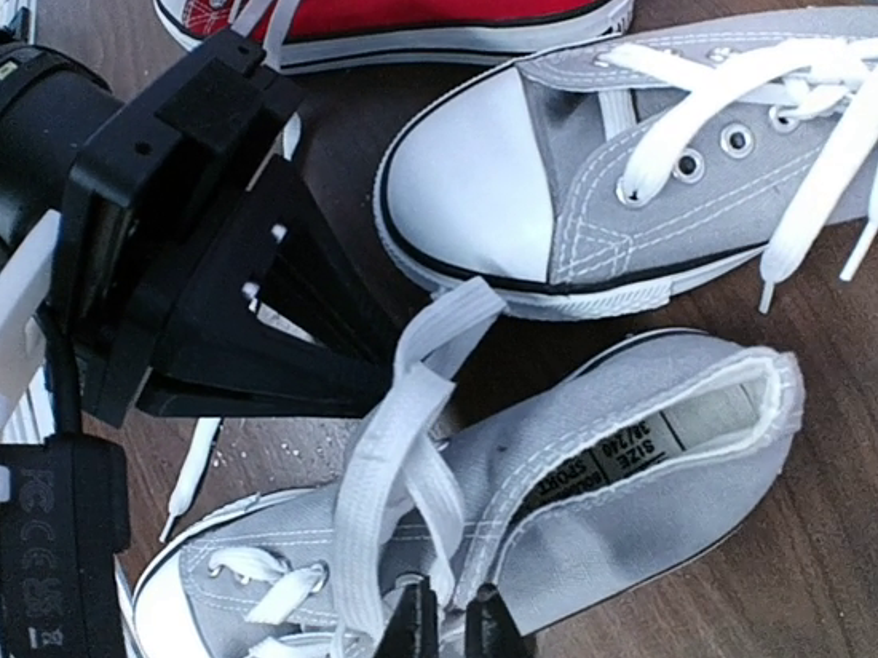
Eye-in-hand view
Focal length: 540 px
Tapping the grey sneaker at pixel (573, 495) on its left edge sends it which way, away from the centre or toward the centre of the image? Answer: away from the centre
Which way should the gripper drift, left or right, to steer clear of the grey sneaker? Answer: left
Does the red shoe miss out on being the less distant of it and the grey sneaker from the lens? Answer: yes
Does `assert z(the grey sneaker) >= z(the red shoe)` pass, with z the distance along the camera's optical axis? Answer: no
